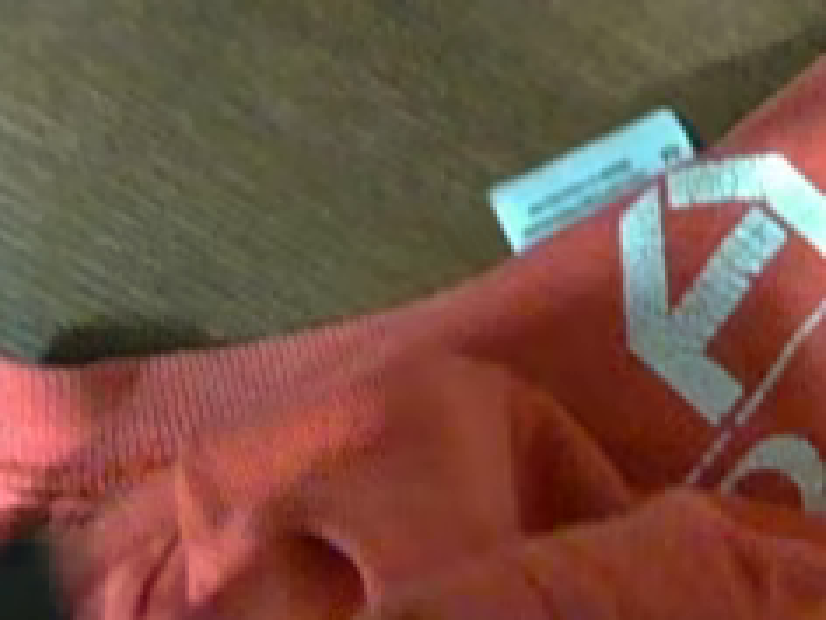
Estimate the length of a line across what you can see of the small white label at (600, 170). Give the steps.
Actual size ≈ 3.3 cm
Endpoints: (501, 220), (683, 130)
Size in the image = √((683 - 501)² + (220 - 130)²) = 203 px
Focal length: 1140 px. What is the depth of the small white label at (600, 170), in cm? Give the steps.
Depth = focal length · actual size / size in the image = 1140 · 3.3 / 203 = 18.5 cm
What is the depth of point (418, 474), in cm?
13.8
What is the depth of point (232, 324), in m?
0.18
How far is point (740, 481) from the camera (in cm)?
16.0
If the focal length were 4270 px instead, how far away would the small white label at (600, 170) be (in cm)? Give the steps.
Depth = focal length · actual size / size in the image = 4270 · 3.3 / 203 = 69.4 cm
